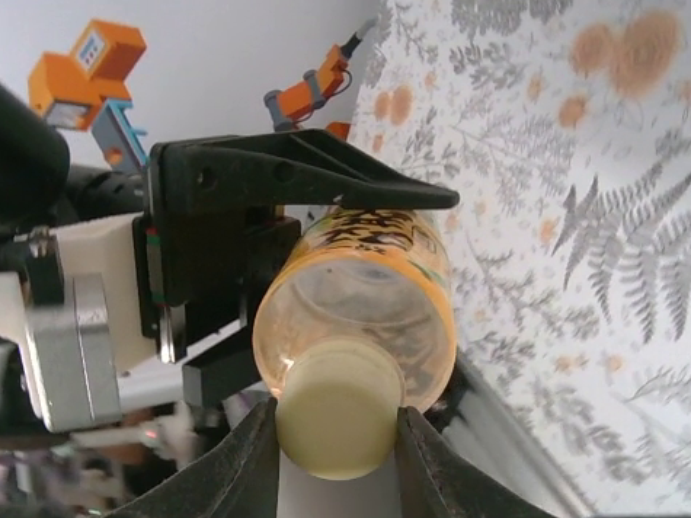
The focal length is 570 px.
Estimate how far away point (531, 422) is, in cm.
42.9
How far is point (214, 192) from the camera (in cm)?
20.4
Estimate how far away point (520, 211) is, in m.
0.436
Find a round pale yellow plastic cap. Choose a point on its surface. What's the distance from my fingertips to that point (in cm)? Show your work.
Where the fingertips would meet: at (339, 413), depth ≈ 14.9 cm
Round pale yellow plastic cap: at (345, 386), depth ≈ 13.1 cm
Ahead = object depth - fingertip depth = 13.1 - 14.9 = -1.8 cm
Right of the fingertips ≈ 0.2 cm
Down from the fingertips ≈ -0.8 cm
Distance = sqrt(ahead^2 + right^2 + down^2) = sqrt((-1.8)^2 + 0.2^2 + (-0.8)^2) = 2.0 cm
